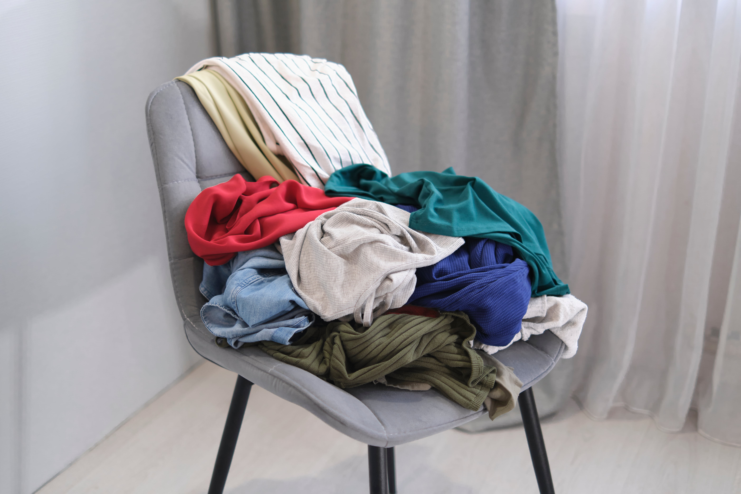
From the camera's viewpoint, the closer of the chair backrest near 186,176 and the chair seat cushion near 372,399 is the chair seat cushion.
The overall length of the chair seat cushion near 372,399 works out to 425 mm.
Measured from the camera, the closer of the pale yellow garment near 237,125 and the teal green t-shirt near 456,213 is the teal green t-shirt.
